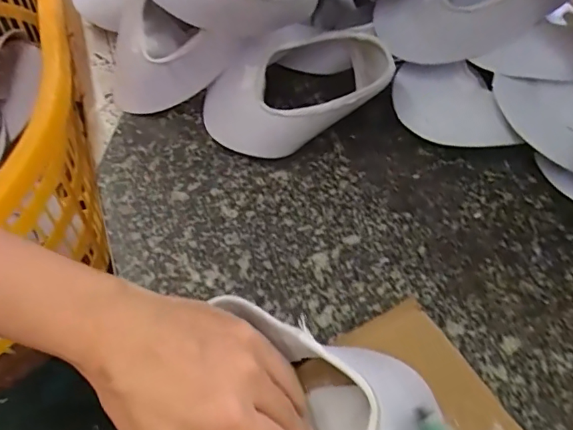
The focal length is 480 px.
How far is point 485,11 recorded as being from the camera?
366 mm

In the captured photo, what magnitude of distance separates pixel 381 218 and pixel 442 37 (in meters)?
0.161

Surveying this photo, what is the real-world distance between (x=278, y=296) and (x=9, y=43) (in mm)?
595

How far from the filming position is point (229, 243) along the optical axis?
0.362 metres

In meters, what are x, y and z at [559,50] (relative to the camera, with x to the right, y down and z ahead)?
(0.211, -0.127, 0.369)

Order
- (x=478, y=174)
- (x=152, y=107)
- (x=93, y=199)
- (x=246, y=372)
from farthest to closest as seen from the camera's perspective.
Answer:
(x=93, y=199) → (x=152, y=107) → (x=478, y=174) → (x=246, y=372)

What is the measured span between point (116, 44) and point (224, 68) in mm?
160

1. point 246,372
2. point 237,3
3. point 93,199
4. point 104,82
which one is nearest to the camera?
point 246,372

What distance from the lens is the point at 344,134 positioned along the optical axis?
1.391ft

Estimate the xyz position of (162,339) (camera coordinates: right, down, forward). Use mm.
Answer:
(-57, 57, 220)

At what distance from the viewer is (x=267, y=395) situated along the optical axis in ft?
0.730

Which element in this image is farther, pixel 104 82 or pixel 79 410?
pixel 79 410

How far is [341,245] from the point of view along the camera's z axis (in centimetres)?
35.9

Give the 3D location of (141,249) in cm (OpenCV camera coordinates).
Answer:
(-10.9, 2.6, 36.0)

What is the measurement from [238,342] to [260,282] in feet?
0.390

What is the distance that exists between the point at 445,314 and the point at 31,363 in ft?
1.523

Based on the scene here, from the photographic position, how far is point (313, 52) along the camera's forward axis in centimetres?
45.4

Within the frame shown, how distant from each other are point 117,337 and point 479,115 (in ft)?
1.075

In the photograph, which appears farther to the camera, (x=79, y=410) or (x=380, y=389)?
(x=79, y=410)

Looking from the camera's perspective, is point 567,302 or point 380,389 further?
point 567,302

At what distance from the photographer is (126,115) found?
437mm

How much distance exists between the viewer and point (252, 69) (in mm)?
412

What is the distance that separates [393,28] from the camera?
423 millimetres
